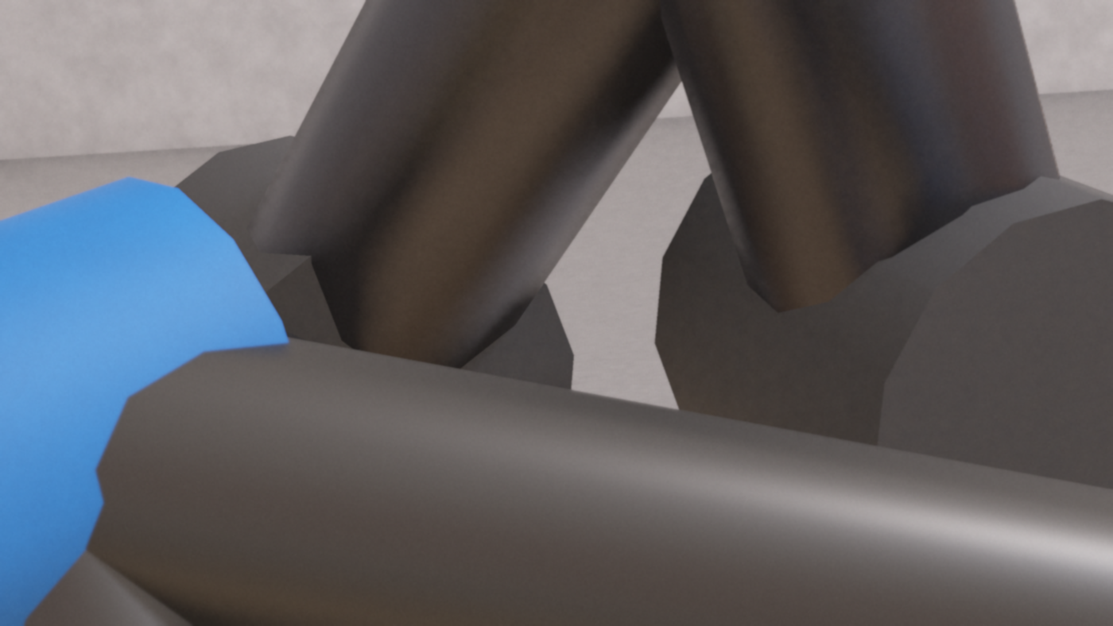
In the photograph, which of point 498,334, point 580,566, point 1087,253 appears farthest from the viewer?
point 498,334

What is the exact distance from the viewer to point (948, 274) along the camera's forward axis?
491 mm

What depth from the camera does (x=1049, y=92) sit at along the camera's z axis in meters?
4.14

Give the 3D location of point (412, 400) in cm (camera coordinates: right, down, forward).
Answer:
(-2.2, 1.4, 36.6)

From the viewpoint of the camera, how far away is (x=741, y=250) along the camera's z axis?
540mm

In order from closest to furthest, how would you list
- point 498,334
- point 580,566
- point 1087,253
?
point 580,566
point 1087,253
point 498,334

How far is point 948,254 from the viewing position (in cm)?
49.7

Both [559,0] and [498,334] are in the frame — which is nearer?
[559,0]

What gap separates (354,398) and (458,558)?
0.099 feet

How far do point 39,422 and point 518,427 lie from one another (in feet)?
0.24

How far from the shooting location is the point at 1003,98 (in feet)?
1.66

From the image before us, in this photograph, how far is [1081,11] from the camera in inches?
160.37

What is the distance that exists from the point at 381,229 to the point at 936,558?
0.25 meters

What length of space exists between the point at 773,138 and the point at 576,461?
16.0cm

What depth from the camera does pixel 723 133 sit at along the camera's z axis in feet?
1.69

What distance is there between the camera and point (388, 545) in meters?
0.36

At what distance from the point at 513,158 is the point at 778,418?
8.6 cm

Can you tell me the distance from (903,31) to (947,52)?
0.040 ft

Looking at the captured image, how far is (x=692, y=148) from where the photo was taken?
4.13m

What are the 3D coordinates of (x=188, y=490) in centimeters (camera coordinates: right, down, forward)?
(-5.5, 2.7, 35.6)

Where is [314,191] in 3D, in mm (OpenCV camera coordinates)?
(-60, -30, 589)

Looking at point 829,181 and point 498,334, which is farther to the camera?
point 498,334
